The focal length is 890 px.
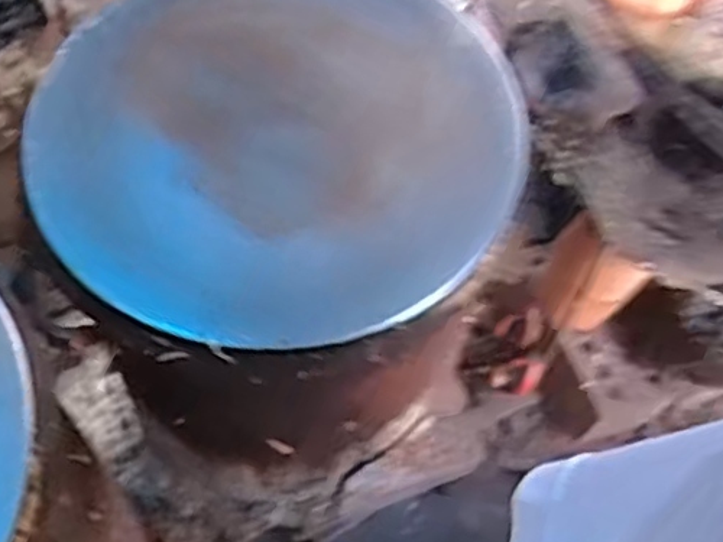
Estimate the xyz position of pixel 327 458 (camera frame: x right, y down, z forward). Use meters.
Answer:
(-0.034, 0.172, 0.826)

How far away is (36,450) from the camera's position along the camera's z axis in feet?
1.70

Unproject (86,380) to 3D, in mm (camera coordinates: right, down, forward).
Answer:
(-395, 157, 1243)

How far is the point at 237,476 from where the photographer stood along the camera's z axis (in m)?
0.86

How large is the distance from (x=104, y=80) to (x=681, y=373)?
0.75 meters

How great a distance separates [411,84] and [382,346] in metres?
0.22

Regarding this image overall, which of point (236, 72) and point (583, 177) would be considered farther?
point (583, 177)

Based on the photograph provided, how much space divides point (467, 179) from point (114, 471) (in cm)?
78.9

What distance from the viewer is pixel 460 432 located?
3.614ft

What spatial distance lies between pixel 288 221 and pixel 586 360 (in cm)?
59.7

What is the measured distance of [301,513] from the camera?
3.124 ft

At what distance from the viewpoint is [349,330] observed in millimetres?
610

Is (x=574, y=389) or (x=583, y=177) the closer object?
(x=583, y=177)

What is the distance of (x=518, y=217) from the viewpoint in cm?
66.5

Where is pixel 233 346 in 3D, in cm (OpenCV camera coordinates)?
(-8.7, 5.0, 59.2)

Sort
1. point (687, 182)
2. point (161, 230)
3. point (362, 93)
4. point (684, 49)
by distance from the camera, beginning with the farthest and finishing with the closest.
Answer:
point (684, 49)
point (687, 182)
point (362, 93)
point (161, 230)

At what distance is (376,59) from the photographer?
2.322ft

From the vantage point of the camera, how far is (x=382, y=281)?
644 millimetres

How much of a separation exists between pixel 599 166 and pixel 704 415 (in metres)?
0.54

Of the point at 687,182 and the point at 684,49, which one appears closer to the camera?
the point at 687,182

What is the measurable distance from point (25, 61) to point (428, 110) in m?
0.53

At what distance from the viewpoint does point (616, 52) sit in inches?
34.19

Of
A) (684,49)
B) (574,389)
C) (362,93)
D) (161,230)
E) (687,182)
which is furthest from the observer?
(574,389)
